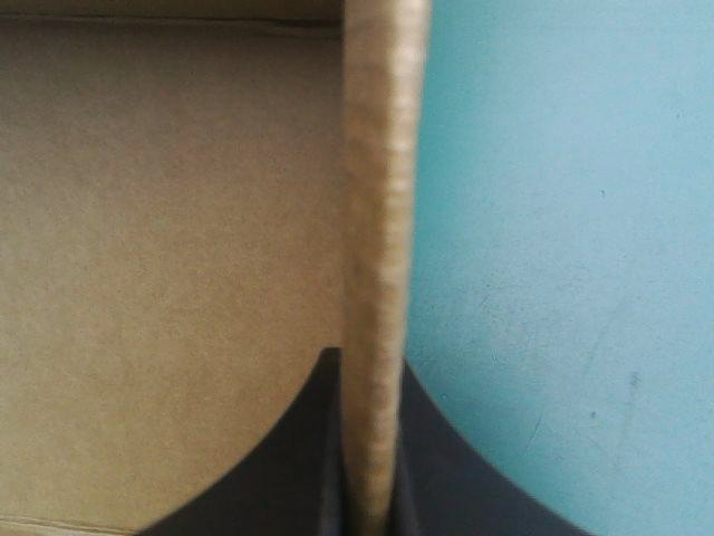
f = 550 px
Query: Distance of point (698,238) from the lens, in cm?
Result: Approx. 40.5 centimetres.
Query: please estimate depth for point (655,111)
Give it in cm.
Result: Approx. 44.9 centimetres.
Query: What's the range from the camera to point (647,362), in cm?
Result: Approx. 38.5 centimetres.
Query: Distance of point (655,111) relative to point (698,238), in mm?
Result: Approx. 112 millimetres.
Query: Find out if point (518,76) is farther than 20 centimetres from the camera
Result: Yes.
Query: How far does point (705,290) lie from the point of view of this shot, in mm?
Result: Approx. 391 millimetres.
